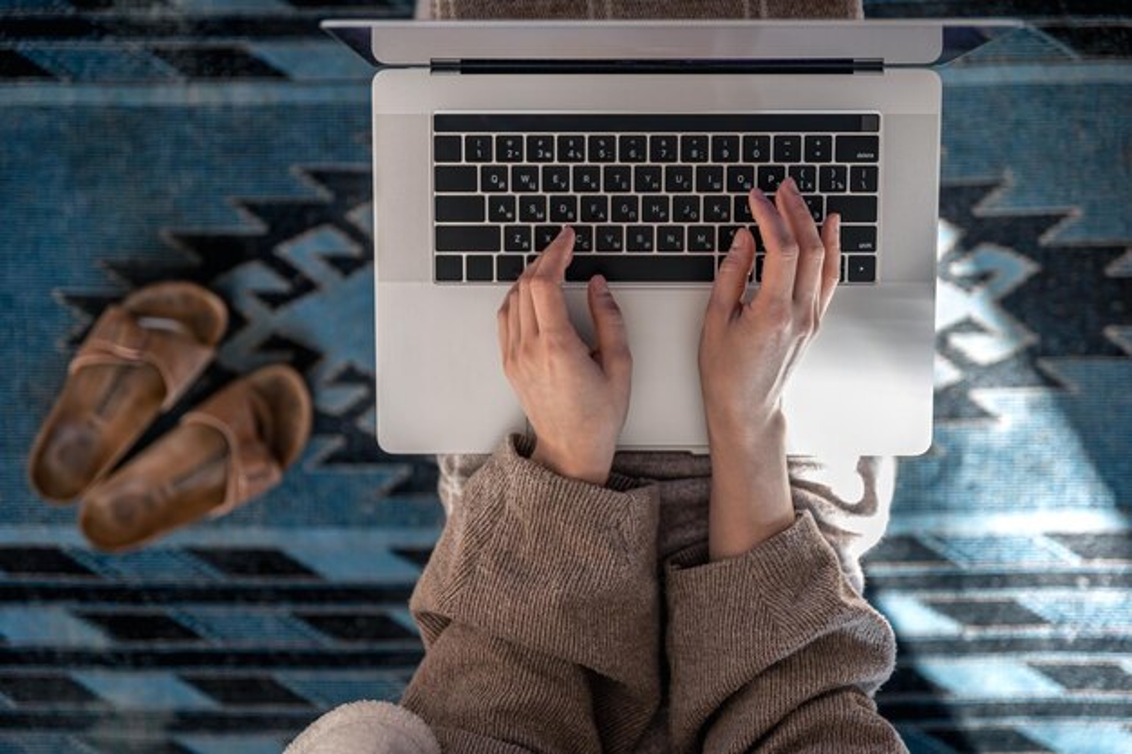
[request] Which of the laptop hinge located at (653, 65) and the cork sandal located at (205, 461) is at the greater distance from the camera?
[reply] The cork sandal is farther.
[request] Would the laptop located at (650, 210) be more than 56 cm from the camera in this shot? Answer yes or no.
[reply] yes
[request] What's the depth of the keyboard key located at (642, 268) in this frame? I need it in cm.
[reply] The camera is 97.2 cm from the keyboard key located at (642, 268).
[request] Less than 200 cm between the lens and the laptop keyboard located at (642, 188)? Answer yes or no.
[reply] yes
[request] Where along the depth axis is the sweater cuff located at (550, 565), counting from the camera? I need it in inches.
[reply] About 37.9 in.
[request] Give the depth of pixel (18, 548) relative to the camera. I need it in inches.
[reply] 50.7 in or so.
